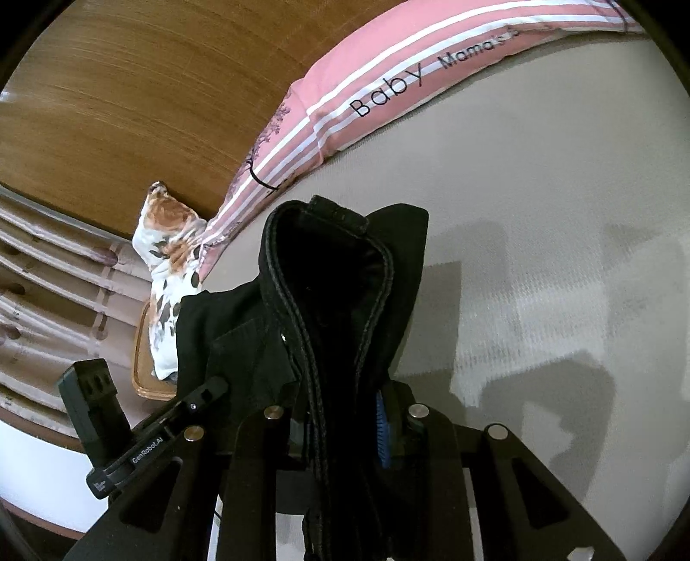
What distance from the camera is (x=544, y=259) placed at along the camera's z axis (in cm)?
12.9

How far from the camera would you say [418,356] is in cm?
17.6

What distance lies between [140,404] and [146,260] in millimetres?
593

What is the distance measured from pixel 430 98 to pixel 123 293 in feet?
3.915

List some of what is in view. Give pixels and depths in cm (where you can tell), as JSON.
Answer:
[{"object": "pants", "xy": [337, 276]}, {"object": "beige sheet", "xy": [539, 216], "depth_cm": 13.5}]

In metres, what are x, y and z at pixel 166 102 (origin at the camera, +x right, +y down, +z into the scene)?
(-0.374, -0.403, 0.358)

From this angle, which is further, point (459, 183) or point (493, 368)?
point (459, 183)

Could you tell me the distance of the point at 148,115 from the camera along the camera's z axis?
1.231 ft

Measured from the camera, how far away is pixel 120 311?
32.32 inches

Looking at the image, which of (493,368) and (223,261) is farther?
(223,261)

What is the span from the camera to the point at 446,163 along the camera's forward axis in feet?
0.661

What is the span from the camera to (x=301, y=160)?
0.332 metres

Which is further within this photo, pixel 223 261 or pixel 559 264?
pixel 223 261

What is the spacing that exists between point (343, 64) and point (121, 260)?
1092 millimetres

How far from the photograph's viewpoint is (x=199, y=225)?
0.710 metres

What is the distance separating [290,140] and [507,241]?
0.946ft

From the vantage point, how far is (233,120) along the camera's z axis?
17.32 inches

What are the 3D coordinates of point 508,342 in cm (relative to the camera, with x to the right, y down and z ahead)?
(9.7, 2.9, 13.4)
